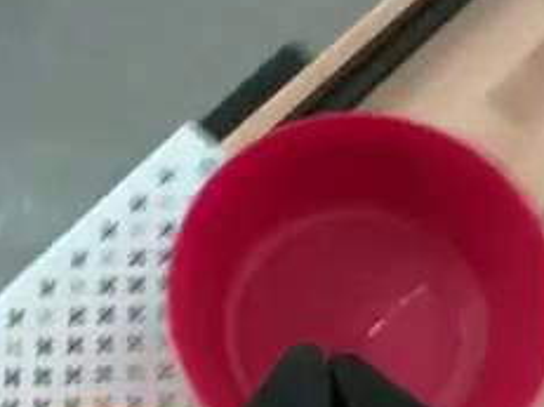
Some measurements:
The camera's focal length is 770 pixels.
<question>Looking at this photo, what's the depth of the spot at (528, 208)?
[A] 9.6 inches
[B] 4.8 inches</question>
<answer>[A]</answer>
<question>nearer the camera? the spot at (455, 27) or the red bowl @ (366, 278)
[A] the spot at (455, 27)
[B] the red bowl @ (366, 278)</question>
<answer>[B]</answer>
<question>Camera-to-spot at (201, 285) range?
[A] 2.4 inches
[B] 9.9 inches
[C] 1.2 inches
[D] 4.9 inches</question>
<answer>[B]</answer>
